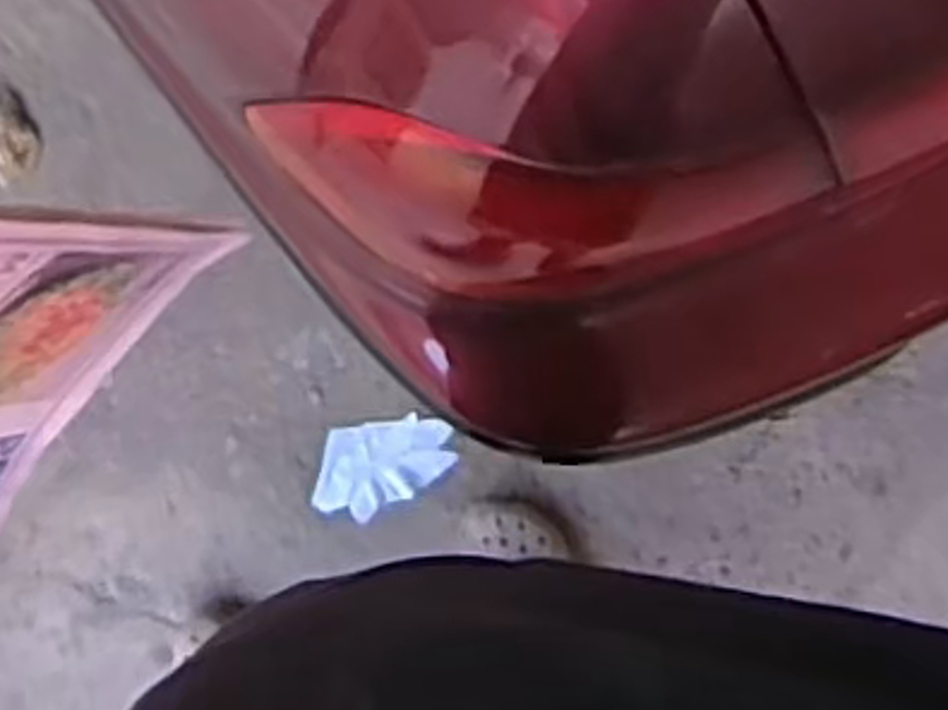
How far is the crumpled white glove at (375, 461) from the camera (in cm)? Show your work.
Edges: (313, 484), (459, 456)
Actual size ≈ 15.3 cm
Apparent size = √((459 − 313)² + (484 − 456)²) = 149 px
Focal length ≈ 1400 px
Distance from the camera = focal length × actual size ÷ apparent size = 1400 × 15.3 ÷ 149 = 143.8 cm
